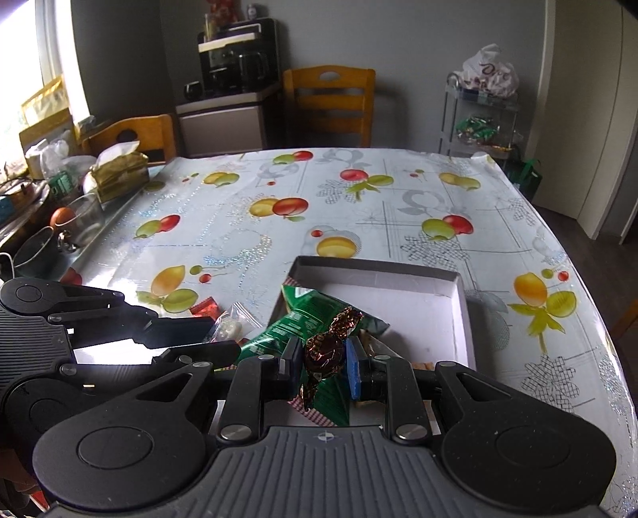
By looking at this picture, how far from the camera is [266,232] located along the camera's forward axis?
0.446 m

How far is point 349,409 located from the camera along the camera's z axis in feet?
0.692

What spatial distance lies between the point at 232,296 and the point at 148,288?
0.138 meters

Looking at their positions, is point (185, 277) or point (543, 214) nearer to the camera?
point (185, 277)

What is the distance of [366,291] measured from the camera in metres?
0.347

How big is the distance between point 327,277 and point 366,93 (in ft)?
3.901

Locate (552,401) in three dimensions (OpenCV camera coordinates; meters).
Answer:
(0.239, 0.137, 0.223)

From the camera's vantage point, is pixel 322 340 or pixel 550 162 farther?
pixel 550 162

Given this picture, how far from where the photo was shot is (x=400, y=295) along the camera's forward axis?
0.341m

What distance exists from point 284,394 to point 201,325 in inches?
4.22

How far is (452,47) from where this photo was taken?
101.6cm

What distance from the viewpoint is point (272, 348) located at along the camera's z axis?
216mm

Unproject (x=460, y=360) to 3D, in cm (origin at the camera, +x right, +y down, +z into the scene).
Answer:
(13.4, 8.8, 26.5)

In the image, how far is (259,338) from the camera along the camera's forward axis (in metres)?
0.220

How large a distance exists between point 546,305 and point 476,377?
0.337m

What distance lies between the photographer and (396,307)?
1.082 feet

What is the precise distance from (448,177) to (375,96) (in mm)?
996

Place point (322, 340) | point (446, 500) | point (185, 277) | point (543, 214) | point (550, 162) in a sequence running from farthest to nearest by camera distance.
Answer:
point (543, 214) > point (550, 162) > point (185, 277) > point (322, 340) > point (446, 500)

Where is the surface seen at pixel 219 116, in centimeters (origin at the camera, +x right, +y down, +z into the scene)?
(-45.6, -66.3, 107.8)

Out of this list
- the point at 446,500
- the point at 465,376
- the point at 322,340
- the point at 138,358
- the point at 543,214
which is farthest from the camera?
the point at 543,214

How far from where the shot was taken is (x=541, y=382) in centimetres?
24.3

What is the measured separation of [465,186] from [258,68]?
3.664ft

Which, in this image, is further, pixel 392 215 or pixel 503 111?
pixel 503 111
